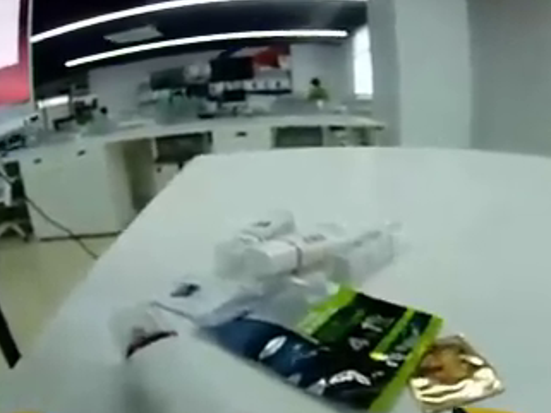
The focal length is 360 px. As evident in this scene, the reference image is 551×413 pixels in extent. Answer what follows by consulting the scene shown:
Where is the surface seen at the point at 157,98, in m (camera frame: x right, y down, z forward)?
(-1.755, -1.680, 5.163)

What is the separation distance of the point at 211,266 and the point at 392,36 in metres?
2.930

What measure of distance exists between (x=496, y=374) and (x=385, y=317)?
0.100m

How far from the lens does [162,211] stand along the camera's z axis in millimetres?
573

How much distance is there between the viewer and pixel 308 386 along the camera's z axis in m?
0.200

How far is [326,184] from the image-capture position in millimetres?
699

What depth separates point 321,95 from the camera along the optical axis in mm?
5022

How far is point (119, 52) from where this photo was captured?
15.867ft

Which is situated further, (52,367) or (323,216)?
(323,216)

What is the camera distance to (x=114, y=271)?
368 millimetres

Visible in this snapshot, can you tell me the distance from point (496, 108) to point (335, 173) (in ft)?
11.314

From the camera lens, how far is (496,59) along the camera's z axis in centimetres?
308.2

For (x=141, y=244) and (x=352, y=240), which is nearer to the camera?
(x=352, y=240)

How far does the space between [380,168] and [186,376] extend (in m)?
0.750

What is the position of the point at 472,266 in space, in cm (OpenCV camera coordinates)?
(21.3, 5.8, 34.6)

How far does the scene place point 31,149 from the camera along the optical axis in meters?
2.400

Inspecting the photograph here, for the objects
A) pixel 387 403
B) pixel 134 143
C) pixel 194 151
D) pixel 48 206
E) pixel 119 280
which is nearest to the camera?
pixel 387 403
